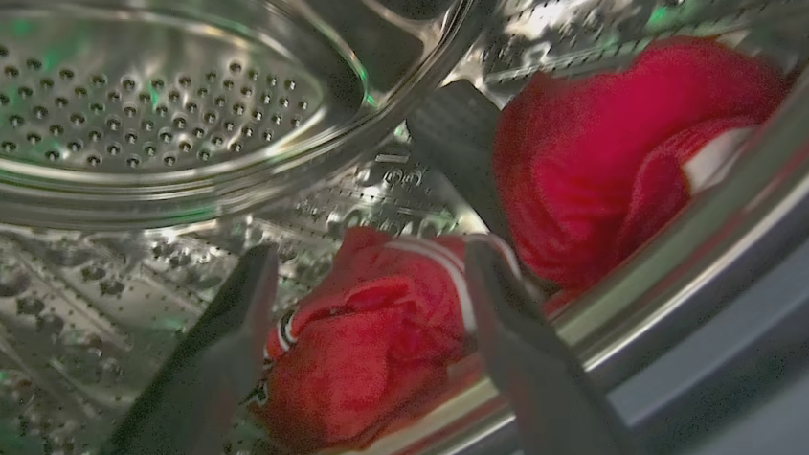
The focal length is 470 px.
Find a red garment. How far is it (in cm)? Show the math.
Location: (367, 345)
Edges: (311, 294), (441, 390)
Span in the image = √((441 - 311)² + (390 - 294)²) = 162 px
Actual span ≈ 6.4 cm
Distance from the camera = focal length × actual span / span in the image = 470 × 6.4 / 162 = 18.6 cm
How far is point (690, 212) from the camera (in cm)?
16.1
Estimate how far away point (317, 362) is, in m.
0.189
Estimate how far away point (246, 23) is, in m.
0.332
